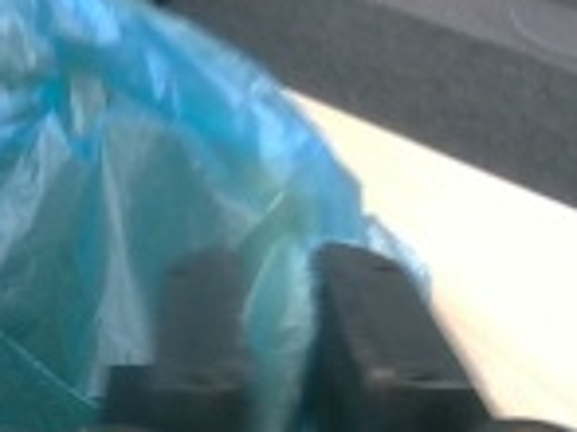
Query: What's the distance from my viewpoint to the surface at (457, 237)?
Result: 16 in
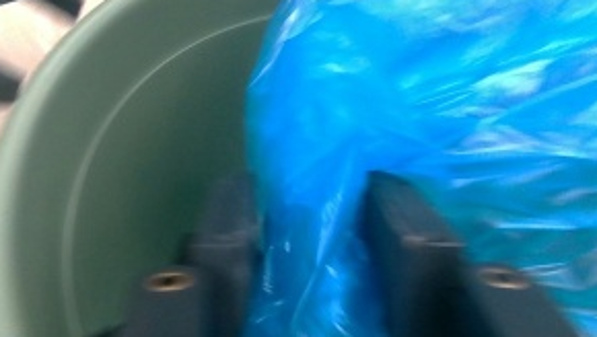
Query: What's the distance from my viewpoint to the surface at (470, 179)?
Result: 5 in
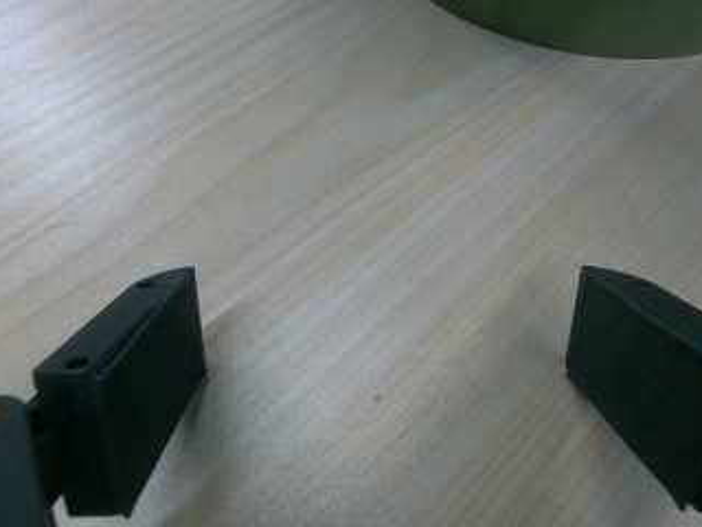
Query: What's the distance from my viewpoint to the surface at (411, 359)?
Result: 4 in
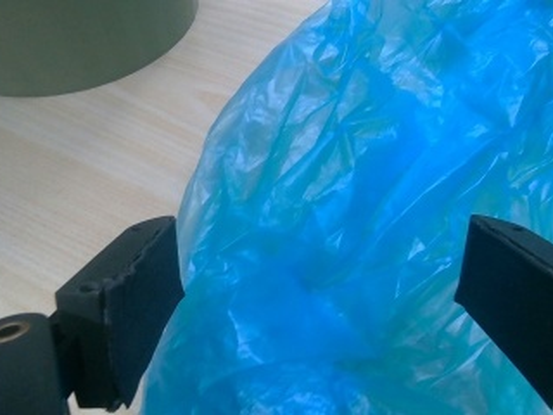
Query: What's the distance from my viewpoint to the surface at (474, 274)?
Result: 3 in
